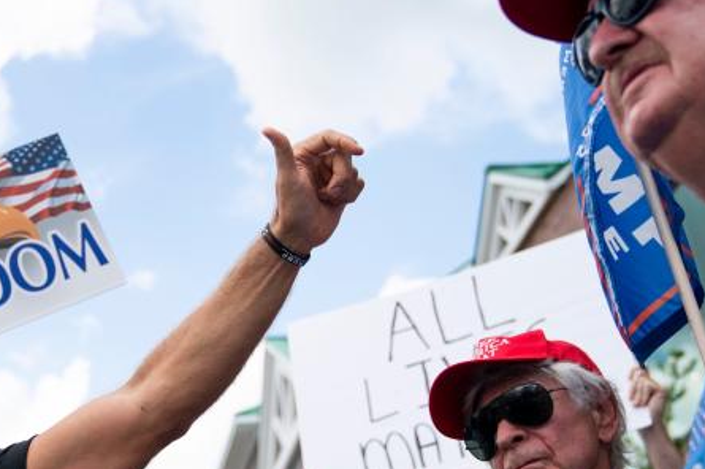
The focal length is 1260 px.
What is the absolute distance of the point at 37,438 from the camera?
2.37 meters

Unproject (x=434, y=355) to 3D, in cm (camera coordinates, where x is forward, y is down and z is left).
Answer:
(570, 55, -37)

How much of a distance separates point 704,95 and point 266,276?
3.18 ft

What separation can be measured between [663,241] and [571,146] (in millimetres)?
697

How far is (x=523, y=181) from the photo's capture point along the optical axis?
55.0 feet

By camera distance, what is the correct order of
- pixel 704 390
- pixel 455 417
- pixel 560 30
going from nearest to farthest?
pixel 704 390, pixel 560 30, pixel 455 417

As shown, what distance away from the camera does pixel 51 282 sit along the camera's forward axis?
5196mm

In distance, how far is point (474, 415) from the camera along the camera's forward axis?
346 cm

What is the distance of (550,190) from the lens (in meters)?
15.2

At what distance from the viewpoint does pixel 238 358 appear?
2.39 meters

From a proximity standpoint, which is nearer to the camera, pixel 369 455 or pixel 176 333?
pixel 176 333

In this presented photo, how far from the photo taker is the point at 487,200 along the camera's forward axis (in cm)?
1798

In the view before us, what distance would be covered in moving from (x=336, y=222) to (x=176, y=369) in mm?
461

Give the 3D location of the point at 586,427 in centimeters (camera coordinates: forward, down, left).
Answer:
(331, 50, -61)

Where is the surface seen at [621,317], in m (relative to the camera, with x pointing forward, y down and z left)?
(3.71, 0.24, -0.77)

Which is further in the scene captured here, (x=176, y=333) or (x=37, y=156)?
(x=37, y=156)

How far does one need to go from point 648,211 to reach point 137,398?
1.88 m

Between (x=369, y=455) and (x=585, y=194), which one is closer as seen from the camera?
(x=585, y=194)

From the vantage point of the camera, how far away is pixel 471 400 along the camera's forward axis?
11.6 feet

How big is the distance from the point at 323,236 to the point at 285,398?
27194mm

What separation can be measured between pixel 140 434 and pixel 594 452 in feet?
4.57

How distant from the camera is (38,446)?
2.35 m

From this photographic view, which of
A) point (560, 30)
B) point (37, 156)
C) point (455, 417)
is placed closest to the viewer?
point (560, 30)
